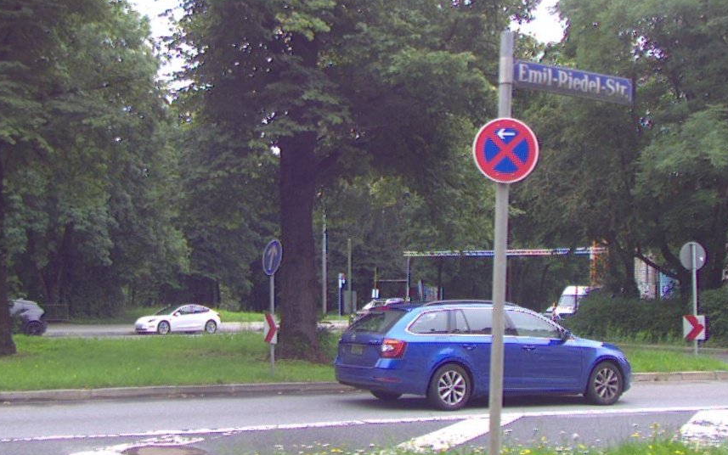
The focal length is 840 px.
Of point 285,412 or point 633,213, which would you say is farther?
point 633,213

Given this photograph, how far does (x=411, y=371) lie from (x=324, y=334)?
124cm

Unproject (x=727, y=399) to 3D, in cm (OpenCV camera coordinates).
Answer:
(522, 244, 1328)

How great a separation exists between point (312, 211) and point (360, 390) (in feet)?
34.6

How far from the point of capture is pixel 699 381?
1619cm

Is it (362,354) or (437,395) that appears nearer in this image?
(362,354)

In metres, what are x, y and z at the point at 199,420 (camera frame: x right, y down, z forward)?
(-1.89, 2.14, 9.38)

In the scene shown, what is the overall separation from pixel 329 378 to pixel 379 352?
2.58ft

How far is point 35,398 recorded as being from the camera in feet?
37.3

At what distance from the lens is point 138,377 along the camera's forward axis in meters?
12.8

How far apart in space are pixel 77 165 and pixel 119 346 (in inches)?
159

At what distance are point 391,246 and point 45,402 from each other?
6634cm

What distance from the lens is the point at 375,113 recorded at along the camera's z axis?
16416 mm

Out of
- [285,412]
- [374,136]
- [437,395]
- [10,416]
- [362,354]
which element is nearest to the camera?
[10,416]

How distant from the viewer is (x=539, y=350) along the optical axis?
12.4 m

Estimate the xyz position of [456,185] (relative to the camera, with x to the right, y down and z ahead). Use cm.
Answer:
(175, -78, 1732)

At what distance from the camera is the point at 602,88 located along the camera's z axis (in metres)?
6.26

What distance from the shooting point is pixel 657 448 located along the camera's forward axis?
21.6ft

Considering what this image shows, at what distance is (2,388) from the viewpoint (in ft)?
37.7

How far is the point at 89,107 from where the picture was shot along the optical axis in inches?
627

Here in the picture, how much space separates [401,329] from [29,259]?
3761cm

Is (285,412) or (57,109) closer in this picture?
(285,412)

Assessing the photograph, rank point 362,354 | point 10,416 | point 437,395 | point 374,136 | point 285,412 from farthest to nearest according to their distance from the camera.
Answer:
point 374,136, point 437,395, point 362,354, point 285,412, point 10,416
